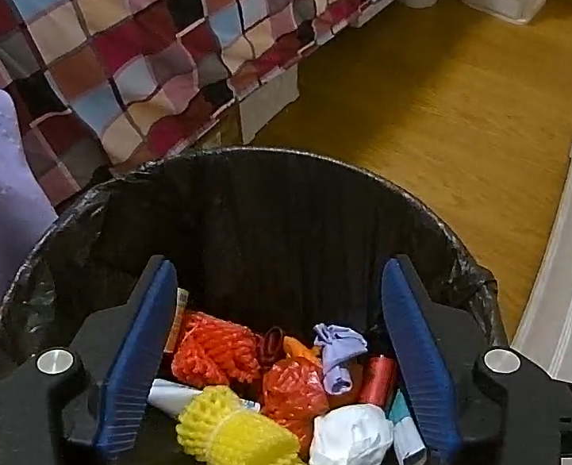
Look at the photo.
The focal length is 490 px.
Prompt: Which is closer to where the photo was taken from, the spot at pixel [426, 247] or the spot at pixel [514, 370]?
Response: spot at pixel [514, 370]

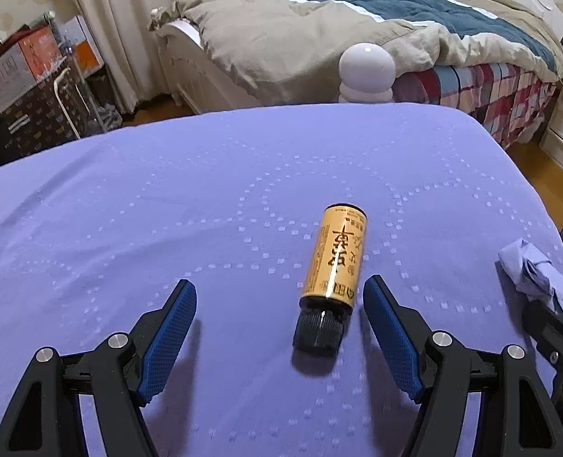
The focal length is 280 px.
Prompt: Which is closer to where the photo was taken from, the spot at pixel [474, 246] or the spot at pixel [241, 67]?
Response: spot at pixel [474, 246]

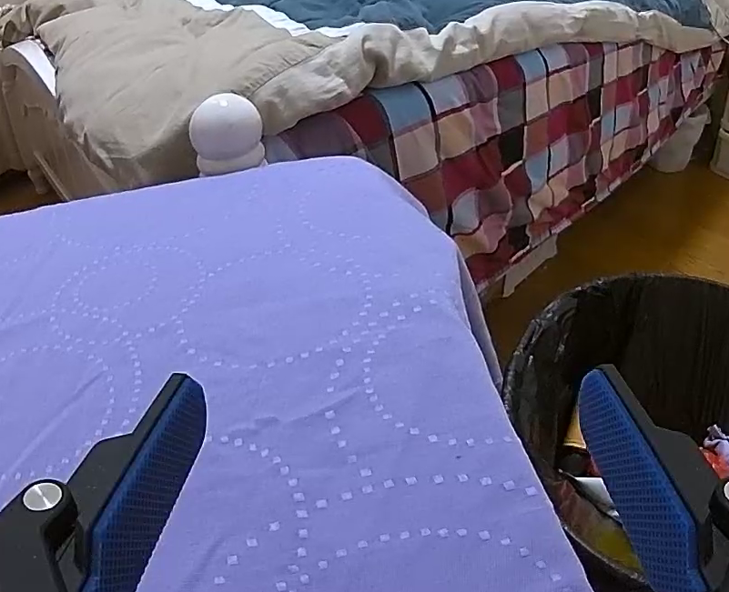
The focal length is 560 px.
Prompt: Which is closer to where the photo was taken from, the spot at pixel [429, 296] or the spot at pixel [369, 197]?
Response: spot at pixel [429, 296]

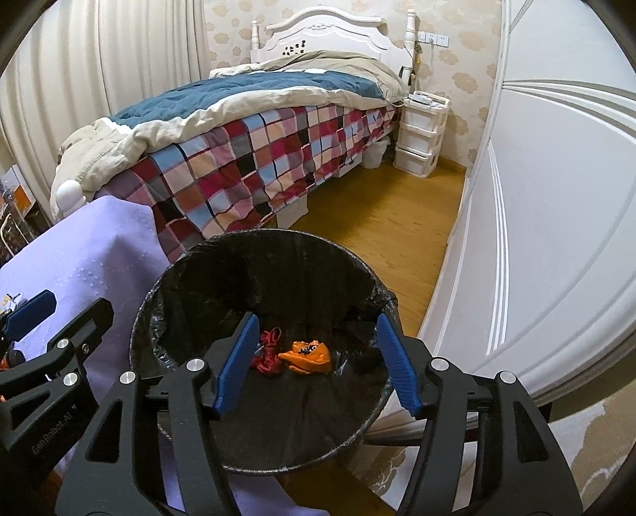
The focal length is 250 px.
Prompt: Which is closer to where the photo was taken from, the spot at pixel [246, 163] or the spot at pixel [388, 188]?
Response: spot at pixel [246, 163]

